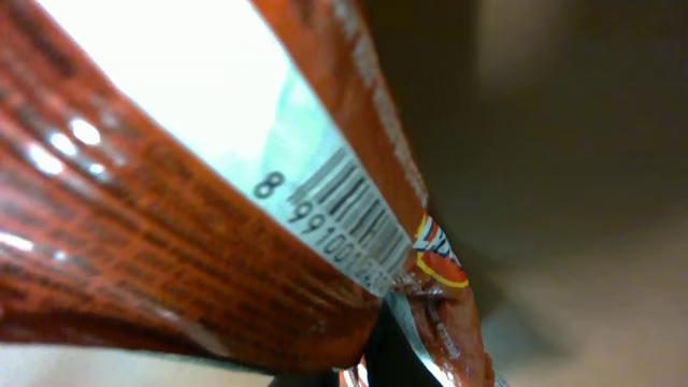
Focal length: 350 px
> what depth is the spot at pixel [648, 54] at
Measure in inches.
2.4
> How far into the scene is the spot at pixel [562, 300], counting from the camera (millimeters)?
99
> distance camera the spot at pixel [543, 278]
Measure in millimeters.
95
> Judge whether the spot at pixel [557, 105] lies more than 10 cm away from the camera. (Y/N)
N
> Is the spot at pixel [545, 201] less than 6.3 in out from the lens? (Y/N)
Y
